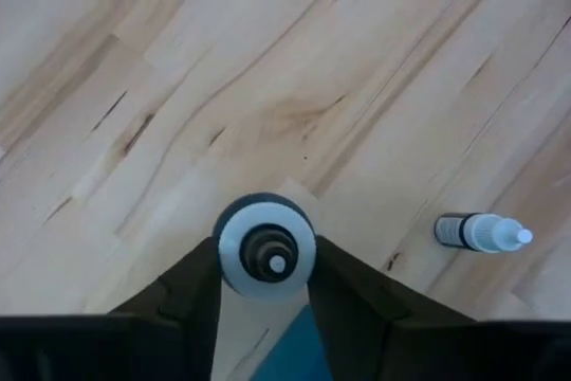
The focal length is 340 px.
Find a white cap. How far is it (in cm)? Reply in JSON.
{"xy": [495, 234], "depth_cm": 14.5}
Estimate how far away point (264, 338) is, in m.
0.183
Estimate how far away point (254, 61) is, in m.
0.194
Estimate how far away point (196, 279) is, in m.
0.075
